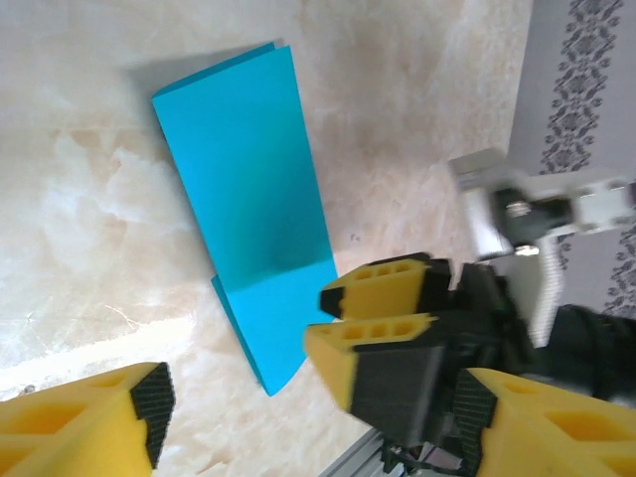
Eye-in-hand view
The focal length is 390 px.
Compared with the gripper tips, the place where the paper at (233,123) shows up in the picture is higher.
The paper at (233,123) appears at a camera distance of 19.8 cm.
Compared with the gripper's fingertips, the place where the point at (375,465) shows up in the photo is lower.
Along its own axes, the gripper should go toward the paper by 4.2 cm left and 3.9 cm up.
